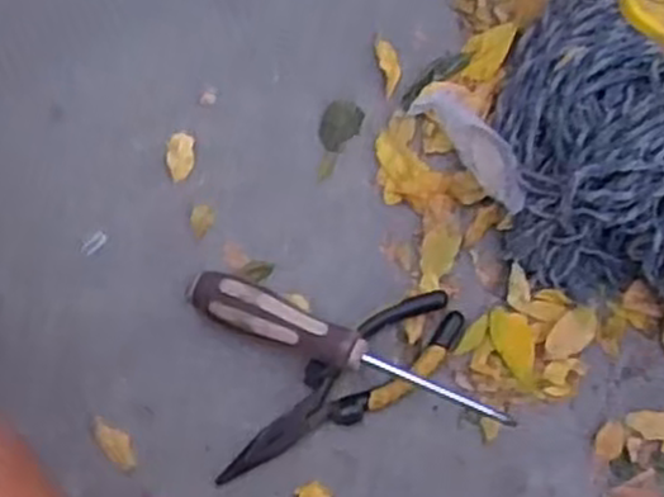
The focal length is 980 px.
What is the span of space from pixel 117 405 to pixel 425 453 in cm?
19.6

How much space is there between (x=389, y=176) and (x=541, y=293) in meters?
0.122

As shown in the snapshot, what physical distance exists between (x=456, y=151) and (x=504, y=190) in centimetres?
4.0

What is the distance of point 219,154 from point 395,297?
0.489ft

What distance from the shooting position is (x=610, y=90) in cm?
58.1

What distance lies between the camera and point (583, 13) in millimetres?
607

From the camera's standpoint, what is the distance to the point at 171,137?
640mm

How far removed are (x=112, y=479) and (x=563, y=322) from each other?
29.8 centimetres

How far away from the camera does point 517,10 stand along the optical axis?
0.644 meters

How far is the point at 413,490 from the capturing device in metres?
0.599

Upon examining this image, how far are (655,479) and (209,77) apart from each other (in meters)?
0.380

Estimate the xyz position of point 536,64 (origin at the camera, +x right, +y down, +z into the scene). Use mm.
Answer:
(127, -115, 606)

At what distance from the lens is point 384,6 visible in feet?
2.147

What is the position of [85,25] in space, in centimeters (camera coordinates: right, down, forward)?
(-16.5, -14.9, 66.0)

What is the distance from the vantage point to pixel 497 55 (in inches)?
25.07

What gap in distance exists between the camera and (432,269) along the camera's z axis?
0.616 m

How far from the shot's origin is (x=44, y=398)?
0.622m

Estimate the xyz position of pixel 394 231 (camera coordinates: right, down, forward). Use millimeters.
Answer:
(40, -11, 623)
